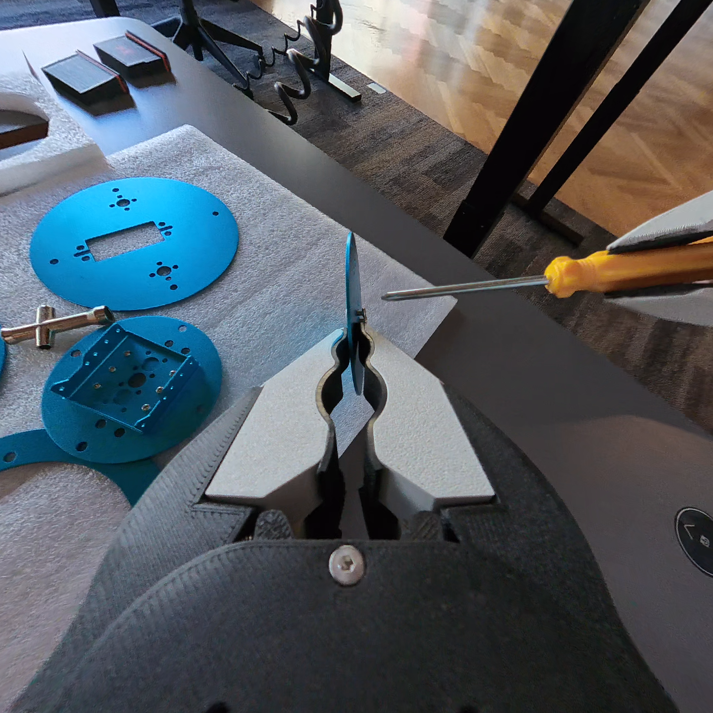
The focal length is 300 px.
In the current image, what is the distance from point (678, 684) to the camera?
0.455 feet

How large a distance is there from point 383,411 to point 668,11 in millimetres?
5578

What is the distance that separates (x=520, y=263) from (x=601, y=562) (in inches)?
55.34

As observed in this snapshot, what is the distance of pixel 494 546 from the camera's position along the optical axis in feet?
0.184

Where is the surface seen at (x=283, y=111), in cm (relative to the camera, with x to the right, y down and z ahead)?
(-37.5, -125.2, 153.1)

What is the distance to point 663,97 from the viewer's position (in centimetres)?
251.8

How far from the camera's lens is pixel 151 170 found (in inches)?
9.05

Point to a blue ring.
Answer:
[73,459]

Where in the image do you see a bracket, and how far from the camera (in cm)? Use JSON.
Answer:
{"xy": [131, 387], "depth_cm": 15.1}

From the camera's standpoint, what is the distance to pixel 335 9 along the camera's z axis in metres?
1.262

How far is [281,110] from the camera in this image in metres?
1.537

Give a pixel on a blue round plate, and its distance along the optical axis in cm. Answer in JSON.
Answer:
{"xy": [352, 277], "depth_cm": 12.6}

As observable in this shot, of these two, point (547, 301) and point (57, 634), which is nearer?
point (57, 634)

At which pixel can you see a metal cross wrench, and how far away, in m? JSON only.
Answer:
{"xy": [54, 326], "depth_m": 0.158}

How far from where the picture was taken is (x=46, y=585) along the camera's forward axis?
117 millimetres

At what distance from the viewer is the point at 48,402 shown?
0.469 ft

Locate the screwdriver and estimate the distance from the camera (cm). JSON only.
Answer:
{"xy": [578, 272], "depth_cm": 12.4}

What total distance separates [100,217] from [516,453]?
0.272 meters

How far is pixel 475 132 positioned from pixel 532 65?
1352mm

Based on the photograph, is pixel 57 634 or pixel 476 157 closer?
pixel 57 634

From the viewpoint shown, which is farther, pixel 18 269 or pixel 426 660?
pixel 18 269

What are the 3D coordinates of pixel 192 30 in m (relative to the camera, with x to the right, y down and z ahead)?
(-0.748, -1.485, 1.362)

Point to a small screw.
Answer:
(360, 313)
